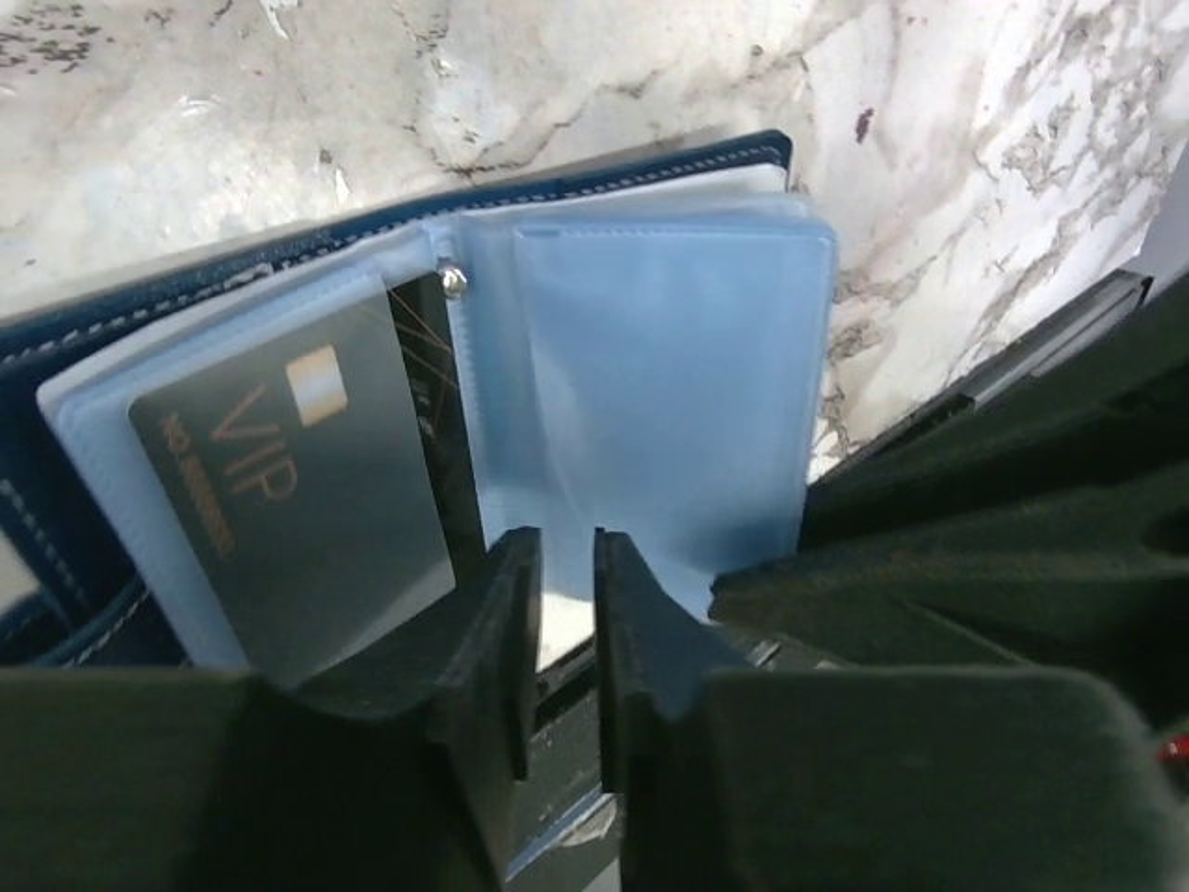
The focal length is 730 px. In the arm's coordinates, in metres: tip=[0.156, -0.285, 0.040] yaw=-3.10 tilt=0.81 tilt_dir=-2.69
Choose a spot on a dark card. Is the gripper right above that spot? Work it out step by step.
Dark card: at (287, 454)
Where the gripper would land: (512, 508)
Error right in the image ≈ -0.045 m
Error up in the image ≈ 0.036 m
Image right, in the arm's axes = (cos(yaw), sin(yaw)) = (cos(-3.10), sin(-3.10)) = (-0.999, -0.042)
Image up, in the arm's axes = (-sin(yaw), cos(yaw)) = (0.042, -0.999)
Move = error right · image right + error up · image up = -0.045 · (-0.999, -0.042) + 0.036 · (0.042, -0.999) = (0.046, -0.034) m
Goal = tip + move = (0.156, -0.285) + (0.046, -0.034) = (0.202, -0.319) m
Length of the move = √(0.046² + (-0.034)²) = 0.057 m
Lined up (within 0.02 m)? 0.057 ≥ 0.02, so no
